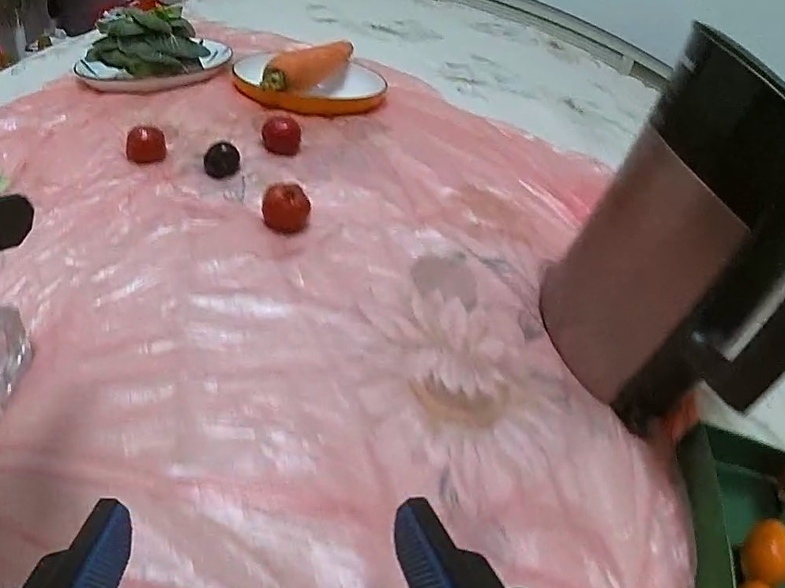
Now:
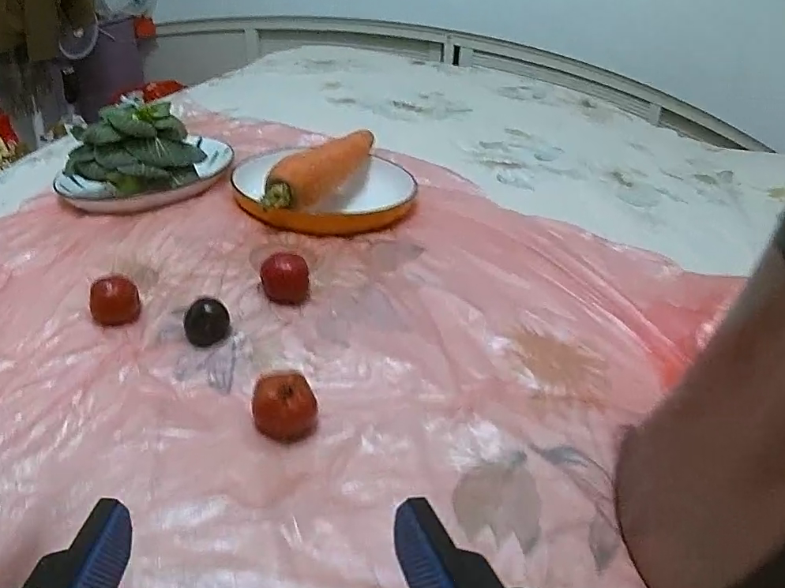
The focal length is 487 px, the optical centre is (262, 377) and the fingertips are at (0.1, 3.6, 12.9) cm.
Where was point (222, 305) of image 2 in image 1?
[234, 148]
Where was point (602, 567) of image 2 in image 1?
[528, 338]
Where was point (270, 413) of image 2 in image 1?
[277, 208]
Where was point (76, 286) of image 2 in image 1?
[109, 137]
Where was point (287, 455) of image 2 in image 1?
[288, 239]
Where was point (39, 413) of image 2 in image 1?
[90, 217]
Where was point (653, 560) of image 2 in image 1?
[571, 345]
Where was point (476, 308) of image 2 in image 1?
[430, 167]
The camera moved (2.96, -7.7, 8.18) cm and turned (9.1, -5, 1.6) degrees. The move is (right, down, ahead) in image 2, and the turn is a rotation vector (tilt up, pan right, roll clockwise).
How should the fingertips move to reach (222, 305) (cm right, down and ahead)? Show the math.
In image 1: (234, 148)
Lens distortion: too large to triangulate
Depth by eye ≈ 28.6 cm
Right of the camera = (x - centre x) * depth / focal length = (222 - 262) * 28.6 / 487 = -2.3 cm
Down from the camera = (y - centre y) * depth / focal length = (305 - 377) * 28.6 / 487 = -4.2 cm
Offset = (right, down, depth) - fingertips = (-2.3, -4.2, 28.6) - (0.1, 3.6, 12.9) = (-2.4, -7.8, 15.7) cm
Between the fingers? no
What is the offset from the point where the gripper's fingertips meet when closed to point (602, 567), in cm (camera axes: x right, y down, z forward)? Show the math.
In image 1: (528, 338)
Lens distortion: too large to triangulate
Depth by eye ≈ 17.6 cm
Right of the camera ≈ 16.1 cm
Down from the camera ≈ 9.0 cm
Offset = (right, down, depth) - fingertips = (16.1, 9.0, 17.6) - (0.1, 3.6, 12.9) = (16.0, 5.4, 4.7) cm
Between the fingers? no
